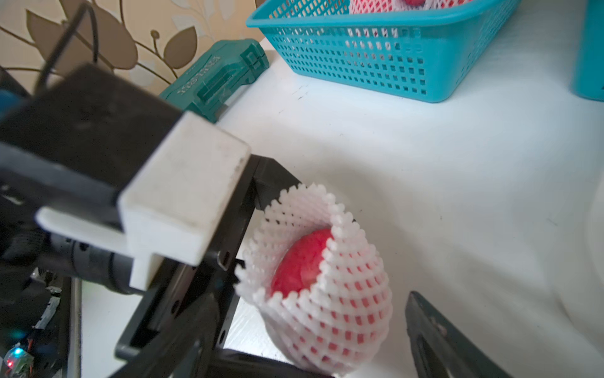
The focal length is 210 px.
[request] How far the fingers are from the teal basket at pixel (410, 54)? (in cm) Roughly is fine. Don't use digits.
[reply] twenty-two centimetres
